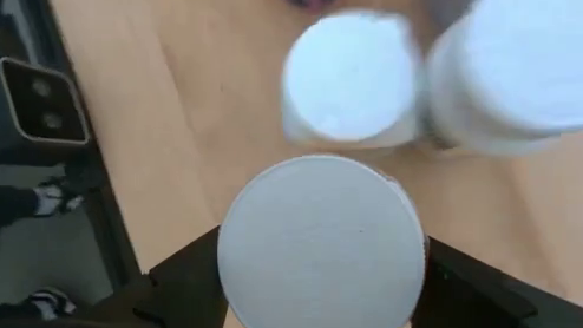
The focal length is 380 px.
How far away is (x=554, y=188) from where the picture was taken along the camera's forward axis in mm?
181

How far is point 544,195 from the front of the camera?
0.594ft

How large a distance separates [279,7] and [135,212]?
139mm

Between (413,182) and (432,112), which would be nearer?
(432,112)

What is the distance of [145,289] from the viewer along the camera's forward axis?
0.066m

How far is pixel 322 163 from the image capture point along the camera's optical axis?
3.42 inches

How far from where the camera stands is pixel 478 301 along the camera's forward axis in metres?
0.069

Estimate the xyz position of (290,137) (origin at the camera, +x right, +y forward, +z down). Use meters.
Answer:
(0.000, 0.139, -0.009)

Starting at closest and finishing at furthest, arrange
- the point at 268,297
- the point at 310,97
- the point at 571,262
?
1. the point at 268,297
2. the point at 310,97
3. the point at 571,262

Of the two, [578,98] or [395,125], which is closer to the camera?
[578,98]

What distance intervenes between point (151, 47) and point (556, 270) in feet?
0.777

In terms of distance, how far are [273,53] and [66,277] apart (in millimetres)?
1184

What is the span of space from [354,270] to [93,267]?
19.0 centimetres

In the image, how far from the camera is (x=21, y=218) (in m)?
1.102

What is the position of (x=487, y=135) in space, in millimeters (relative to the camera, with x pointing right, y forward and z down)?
(57, 113, -8)

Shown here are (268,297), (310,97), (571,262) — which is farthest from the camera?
(571,262)

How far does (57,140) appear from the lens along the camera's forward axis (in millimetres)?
188

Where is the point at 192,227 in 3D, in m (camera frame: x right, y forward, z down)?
(-0.054, 0.209, 0.035)

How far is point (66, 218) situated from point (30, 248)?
0.162 m

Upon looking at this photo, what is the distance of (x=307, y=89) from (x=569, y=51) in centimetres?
6.7

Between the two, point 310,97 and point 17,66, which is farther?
point 17,66

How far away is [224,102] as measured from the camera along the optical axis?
0.686ft

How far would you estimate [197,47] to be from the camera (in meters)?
0.213
